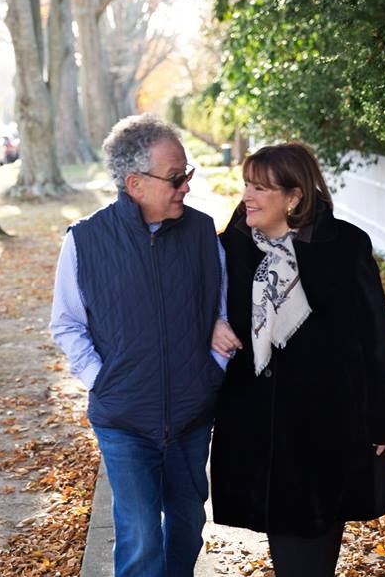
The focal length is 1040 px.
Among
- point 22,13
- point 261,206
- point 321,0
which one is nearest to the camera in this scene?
point 261,206

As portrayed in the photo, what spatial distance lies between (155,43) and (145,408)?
221 ft

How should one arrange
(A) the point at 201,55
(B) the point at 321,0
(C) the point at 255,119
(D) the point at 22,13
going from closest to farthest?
(B) the point at 321,0 → (C) the point at 255,119 → (D) the point at 22,13 → (A) the point at 201,55

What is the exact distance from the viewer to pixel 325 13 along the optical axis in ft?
17.8

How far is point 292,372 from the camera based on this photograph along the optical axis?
3.62 meters

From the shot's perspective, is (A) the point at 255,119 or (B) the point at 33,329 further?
(A) the point at 255,119

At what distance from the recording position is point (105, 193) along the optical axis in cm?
2809

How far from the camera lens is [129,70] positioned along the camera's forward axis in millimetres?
58287

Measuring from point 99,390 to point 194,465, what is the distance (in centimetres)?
50

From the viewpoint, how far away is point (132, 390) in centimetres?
364

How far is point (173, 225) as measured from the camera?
3702 millimetres

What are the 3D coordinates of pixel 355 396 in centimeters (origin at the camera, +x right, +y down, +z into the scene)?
(57, 38, 367)

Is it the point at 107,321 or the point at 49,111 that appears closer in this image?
the point at 107,321

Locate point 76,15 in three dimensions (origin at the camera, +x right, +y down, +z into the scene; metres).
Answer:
(-4.18, -9.82, 37.24)

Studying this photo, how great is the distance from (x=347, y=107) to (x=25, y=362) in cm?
434

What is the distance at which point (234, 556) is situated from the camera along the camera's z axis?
507 centimetres

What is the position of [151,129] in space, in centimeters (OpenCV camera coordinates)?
(-15, -56, 367)

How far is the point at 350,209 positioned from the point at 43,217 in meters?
8.60

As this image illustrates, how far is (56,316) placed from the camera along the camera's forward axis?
373 centimetres

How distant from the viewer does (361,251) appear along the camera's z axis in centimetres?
366

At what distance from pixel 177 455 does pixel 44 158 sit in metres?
22.4

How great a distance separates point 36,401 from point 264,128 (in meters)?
9.58

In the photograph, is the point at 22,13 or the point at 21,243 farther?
the point at 22,13
